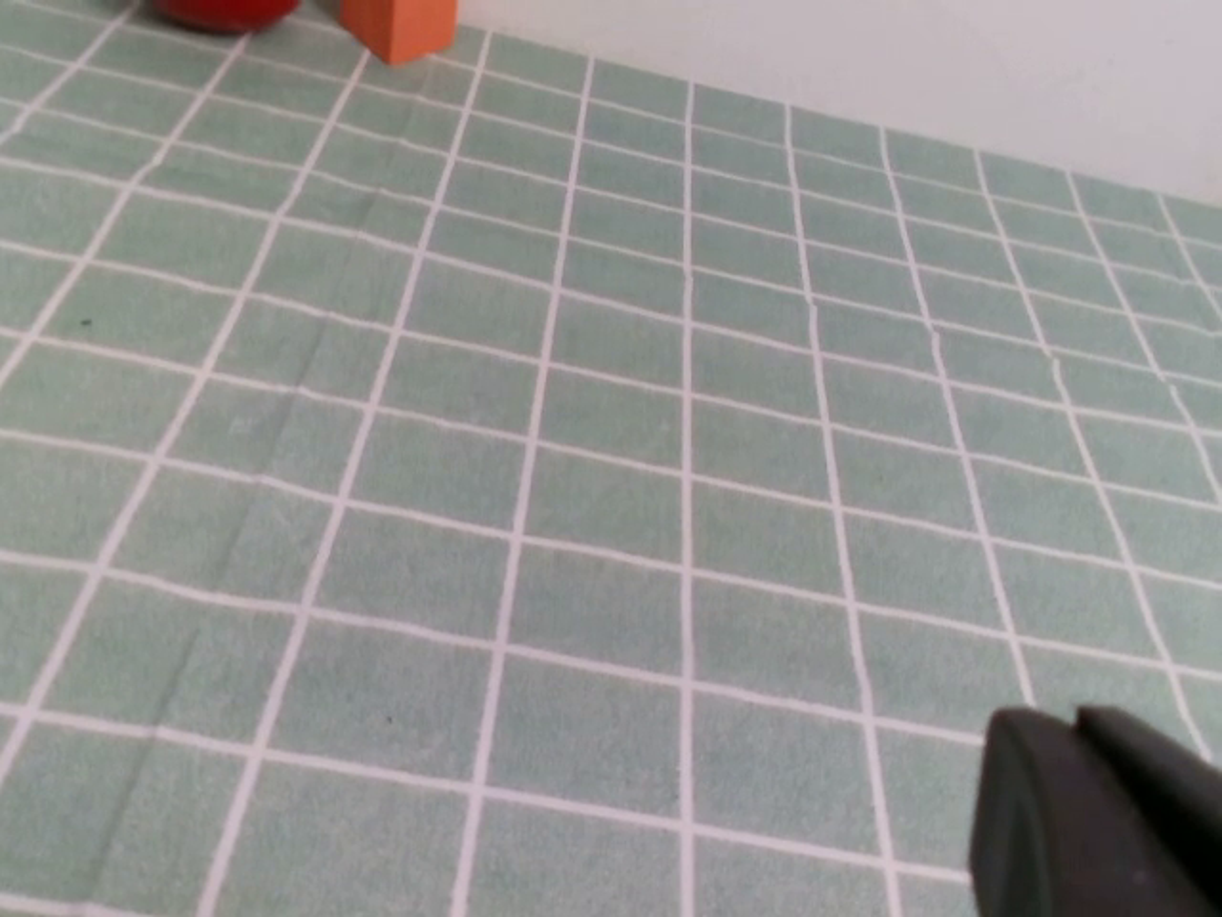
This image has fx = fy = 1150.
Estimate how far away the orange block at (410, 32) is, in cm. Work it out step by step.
Real size ≈ 4.4 cm
Opposite edges: (352, 32), (453, 32)
Size in the image = 453 − 352 = 101 px
Depth = focal length × real size / size in the image = 1150 × 4.4 / 101 = 50.1 cm
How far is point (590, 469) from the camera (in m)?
0.350
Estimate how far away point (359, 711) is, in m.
0.269
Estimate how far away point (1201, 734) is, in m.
0.335
